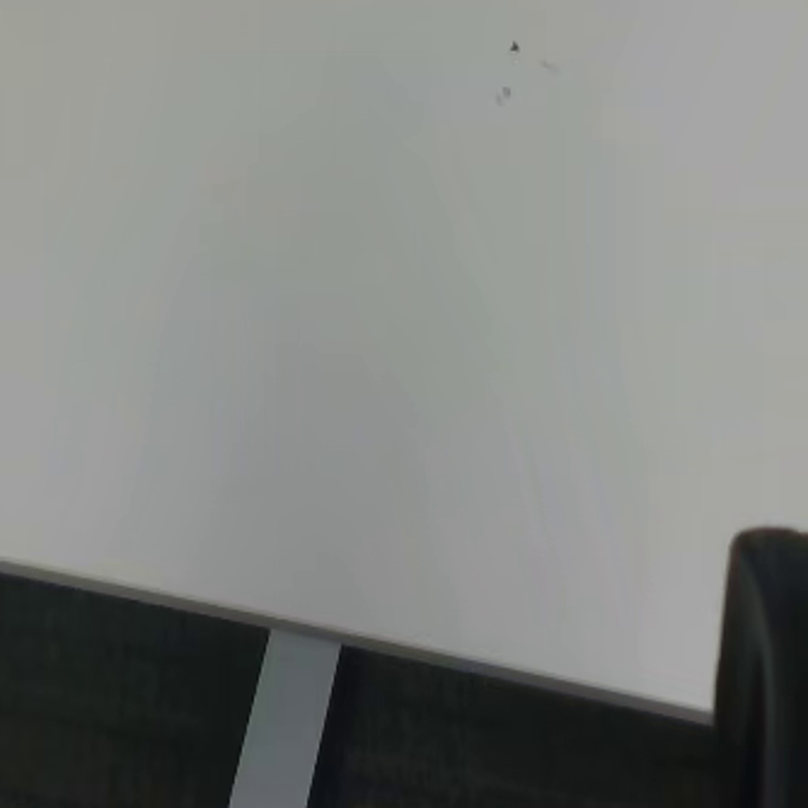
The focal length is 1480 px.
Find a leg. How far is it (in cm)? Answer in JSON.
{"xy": [274, 775], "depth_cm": 135.9}
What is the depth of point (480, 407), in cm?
50.9
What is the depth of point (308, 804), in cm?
136.3
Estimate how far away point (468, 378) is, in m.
0.51
